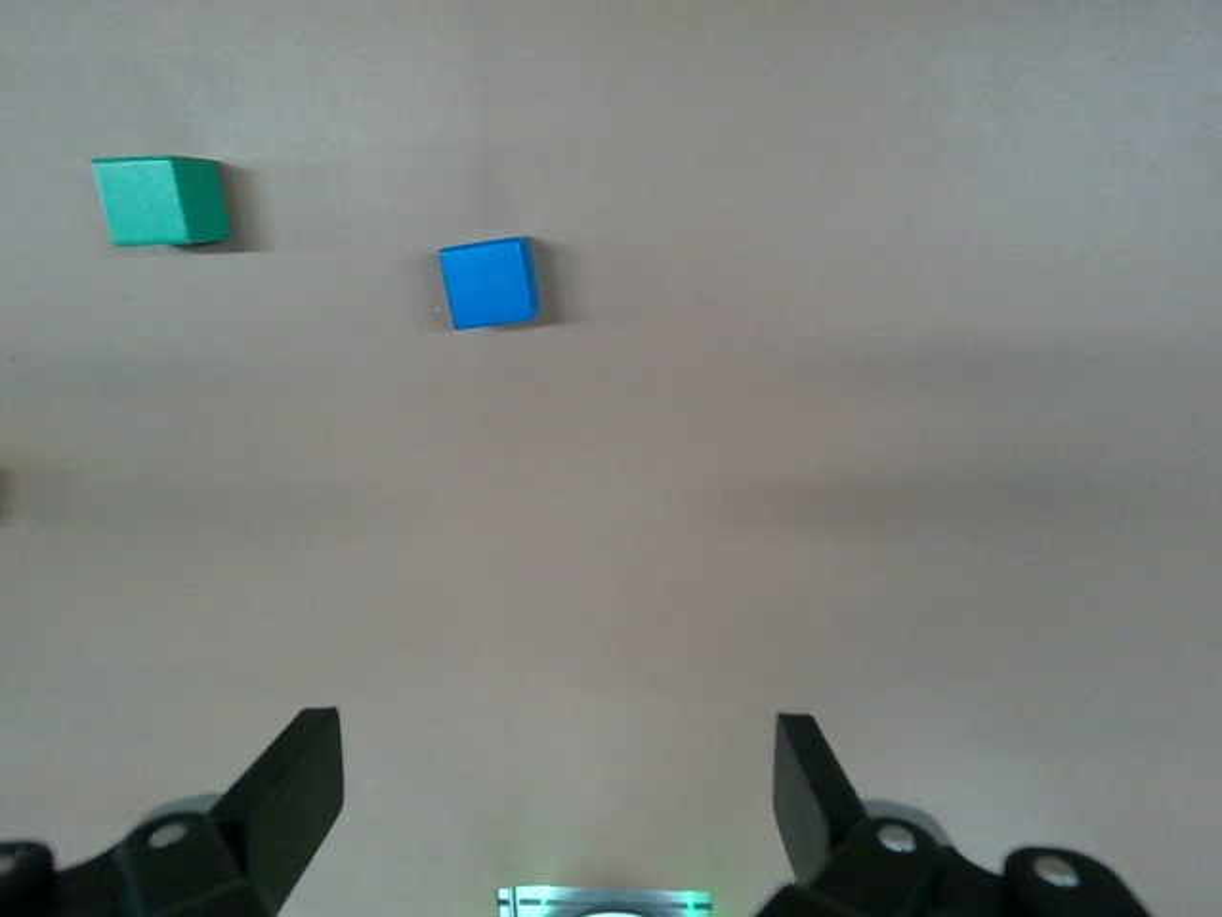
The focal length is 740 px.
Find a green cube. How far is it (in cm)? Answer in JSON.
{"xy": [163, 199], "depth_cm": 43.5}
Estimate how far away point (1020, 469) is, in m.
0.526
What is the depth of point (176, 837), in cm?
10.3
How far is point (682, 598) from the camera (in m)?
0.567
